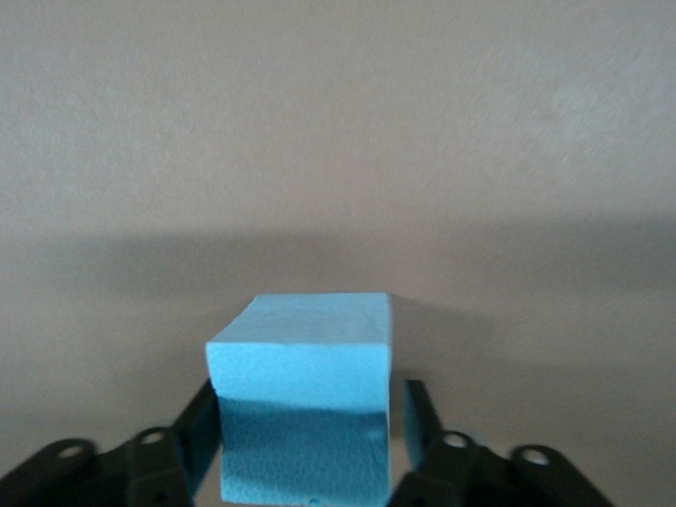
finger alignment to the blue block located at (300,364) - left 0.1 inches / up 1.2 inches
